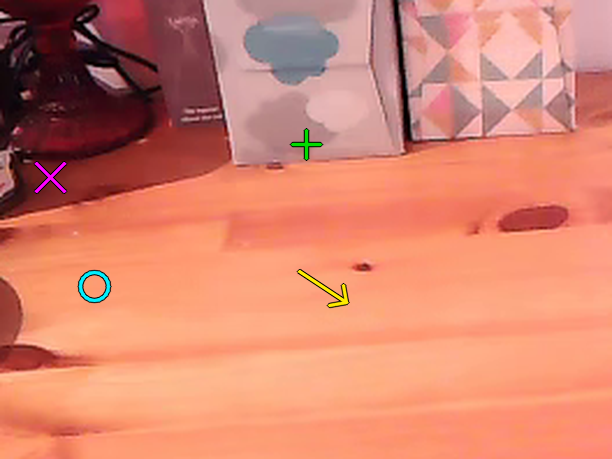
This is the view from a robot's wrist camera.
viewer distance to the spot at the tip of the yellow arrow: 454 mm.
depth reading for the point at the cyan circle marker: 505 mm.
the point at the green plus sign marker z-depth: 619 mm.
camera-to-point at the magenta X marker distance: 638 mm.
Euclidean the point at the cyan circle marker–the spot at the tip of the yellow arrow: 125 mm.
